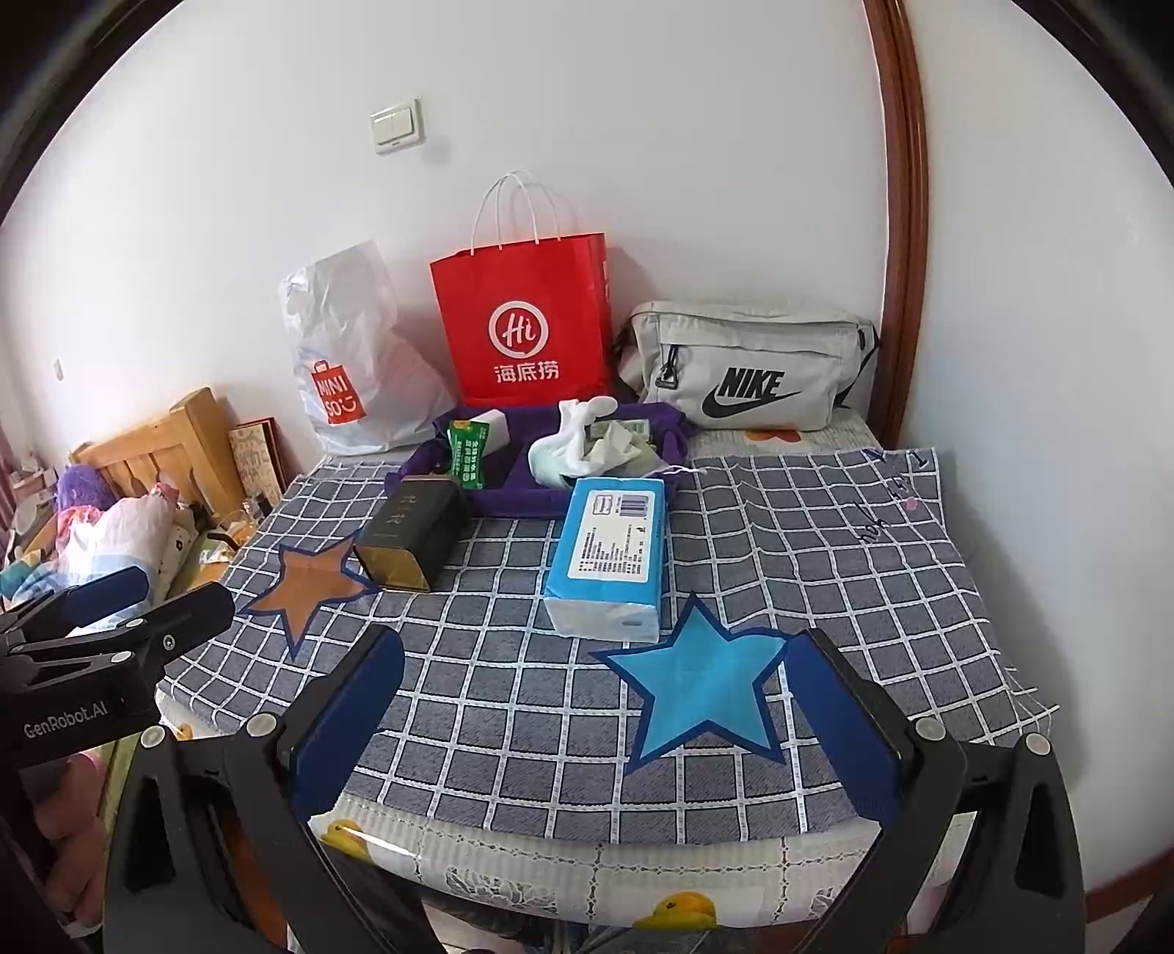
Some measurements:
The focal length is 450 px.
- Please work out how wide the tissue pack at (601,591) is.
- About 9.0 centimeters
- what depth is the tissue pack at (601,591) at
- About 34.3 centimeters
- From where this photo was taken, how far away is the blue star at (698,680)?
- About 32.5 centimeters
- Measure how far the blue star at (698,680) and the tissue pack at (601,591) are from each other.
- About 10.5 centimeters
